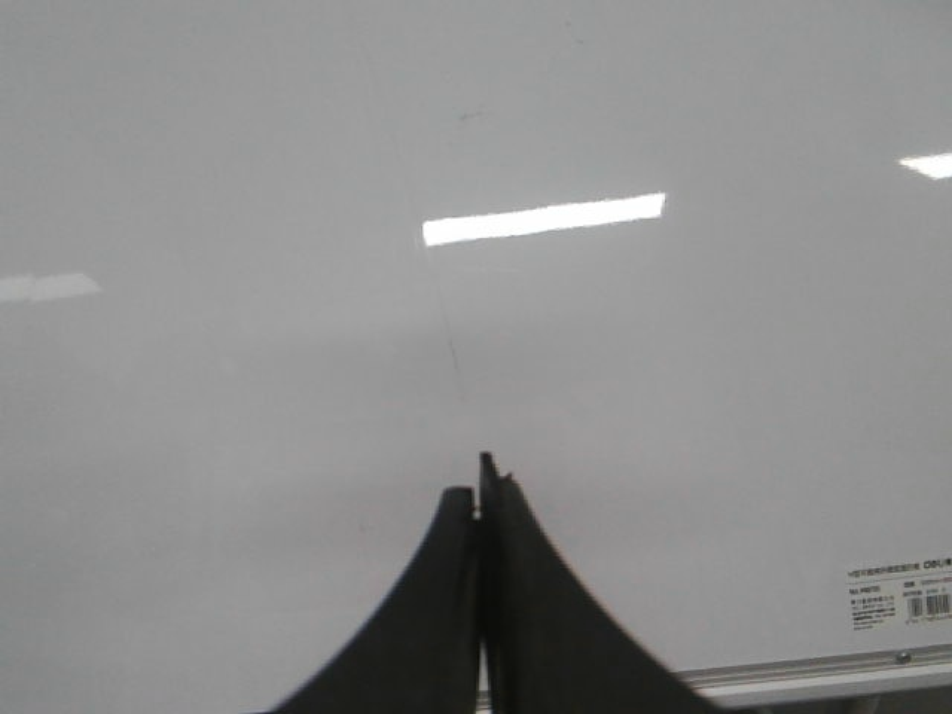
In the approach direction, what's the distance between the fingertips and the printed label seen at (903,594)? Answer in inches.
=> Estimated 6.3 inches.
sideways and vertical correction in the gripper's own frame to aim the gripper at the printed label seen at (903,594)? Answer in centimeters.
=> The gripper should go 17.9 centimeters to the right and 14.0 centimeters down.
